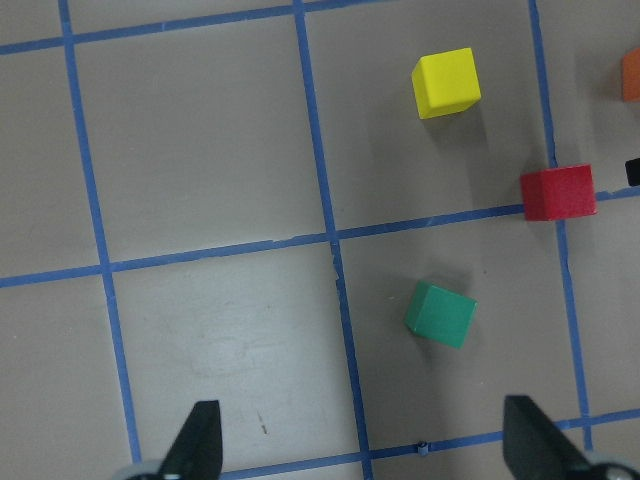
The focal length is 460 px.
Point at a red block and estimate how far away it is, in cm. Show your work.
Pixel: (556, 194)
Edges: (555, 168), (561, 218)
Size in the image = sqrt((561 - 555)**2 + (218 - 168)**2) = 50 px
Real size ~ 4.9 cm
Depth = focal length * real size / size in the image = 460 * 4.9 / 50 = 45.1 cm
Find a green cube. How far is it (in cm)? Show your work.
Pixel: (441, 314)
Edges: (432, 338), (448, 290)
Size in the image = sqrt((448 - 432)**2 + (338 - 290)**2) = 51 px
Real size ~ 4.8 cm
Depth = focal length * real size / size in the image = 460 * 4.8 / 51 = 43.3 cm
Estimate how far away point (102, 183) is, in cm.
48.3
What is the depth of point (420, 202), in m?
0.490
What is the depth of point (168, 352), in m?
0.490
